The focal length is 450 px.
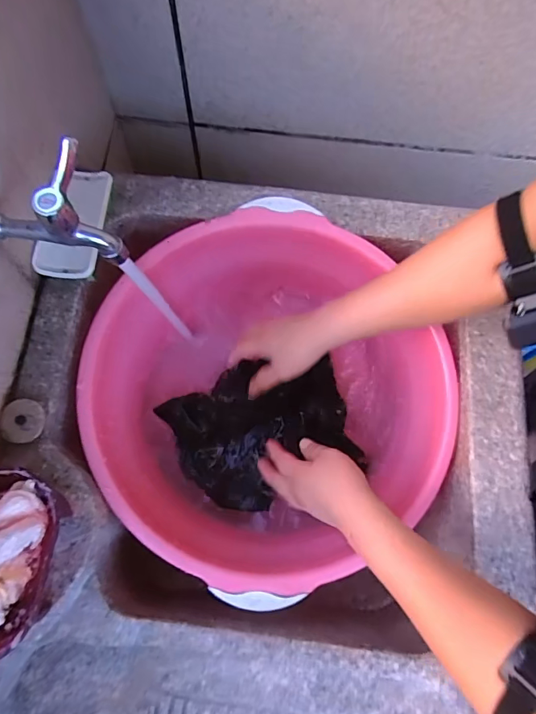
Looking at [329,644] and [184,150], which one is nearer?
[329,644]

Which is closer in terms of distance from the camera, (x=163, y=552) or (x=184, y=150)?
(x=163, y=552)

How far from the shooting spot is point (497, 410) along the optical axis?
49.7 cm

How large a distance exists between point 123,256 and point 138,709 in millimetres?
472

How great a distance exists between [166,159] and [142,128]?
0.063 meters

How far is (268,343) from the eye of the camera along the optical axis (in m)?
0.557

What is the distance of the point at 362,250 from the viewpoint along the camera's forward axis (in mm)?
552

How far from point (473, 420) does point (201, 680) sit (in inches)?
15.90

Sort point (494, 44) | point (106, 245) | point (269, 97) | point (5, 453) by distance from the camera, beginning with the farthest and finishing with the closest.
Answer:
point (269, 97)
point (494, 44)
point (5, 453)
point (106, 245)

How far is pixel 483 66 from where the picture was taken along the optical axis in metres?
0.588

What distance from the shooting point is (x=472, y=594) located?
0.336 meters

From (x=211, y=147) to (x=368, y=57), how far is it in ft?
0.921

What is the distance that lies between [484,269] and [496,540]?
0.276 m

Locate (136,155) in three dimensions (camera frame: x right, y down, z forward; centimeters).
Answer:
(-22.8, -34.9, 79.3)

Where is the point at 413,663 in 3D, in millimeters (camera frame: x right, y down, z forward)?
(141, 297, 421)

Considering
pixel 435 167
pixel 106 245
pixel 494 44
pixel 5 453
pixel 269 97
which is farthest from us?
pixel 435 167

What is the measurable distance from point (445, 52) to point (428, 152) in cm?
16.2

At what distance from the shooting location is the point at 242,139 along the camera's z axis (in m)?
0.737

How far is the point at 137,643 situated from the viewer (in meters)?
0.444

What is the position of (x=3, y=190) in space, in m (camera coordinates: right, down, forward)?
(-0.255, -0.160, 0.440)

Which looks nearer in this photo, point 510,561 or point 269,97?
point 510,561

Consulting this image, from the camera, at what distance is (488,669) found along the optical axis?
295 millimetres

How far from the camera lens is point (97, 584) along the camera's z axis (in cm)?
44.7
